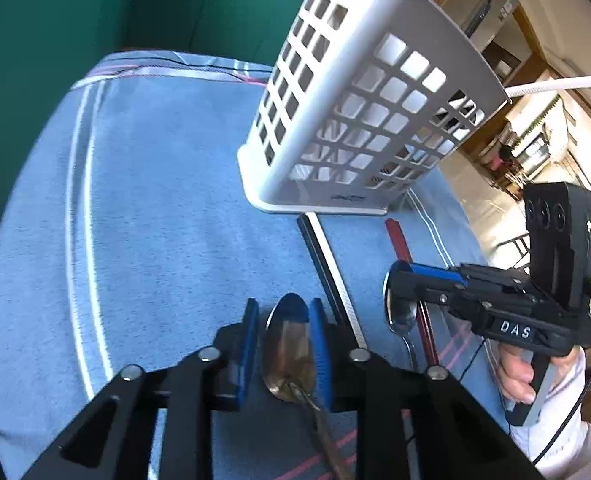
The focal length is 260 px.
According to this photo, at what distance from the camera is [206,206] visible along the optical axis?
0.15m

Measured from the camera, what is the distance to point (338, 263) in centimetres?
17.4

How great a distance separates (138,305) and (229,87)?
225 millimetres

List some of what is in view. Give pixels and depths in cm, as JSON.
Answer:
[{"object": "blue cloth", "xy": [156, 225], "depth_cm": 12.6}, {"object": "tarnished spoon", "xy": [287, 351], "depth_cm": 11.8}]

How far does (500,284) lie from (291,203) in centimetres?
17.7

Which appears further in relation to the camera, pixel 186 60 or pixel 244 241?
pixel 186 60

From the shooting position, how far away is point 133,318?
0.319ft

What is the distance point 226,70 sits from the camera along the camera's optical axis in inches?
9.57

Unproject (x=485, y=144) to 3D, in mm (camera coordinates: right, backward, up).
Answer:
(3126, -3196, 1555)

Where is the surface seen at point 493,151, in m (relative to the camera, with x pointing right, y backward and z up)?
(3.210, -3.092, 1.421)

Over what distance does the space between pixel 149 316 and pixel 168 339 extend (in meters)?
0.01

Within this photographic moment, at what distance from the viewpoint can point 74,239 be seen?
0.320 feet

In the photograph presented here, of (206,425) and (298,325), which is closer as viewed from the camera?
(206,425)

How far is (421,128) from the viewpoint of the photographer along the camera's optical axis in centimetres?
13.2

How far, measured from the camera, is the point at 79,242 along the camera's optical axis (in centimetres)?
9.8

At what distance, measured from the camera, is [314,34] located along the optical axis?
92 mm

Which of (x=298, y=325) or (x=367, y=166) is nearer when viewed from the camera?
(x=298, y=325)

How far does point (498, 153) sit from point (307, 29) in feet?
14.88
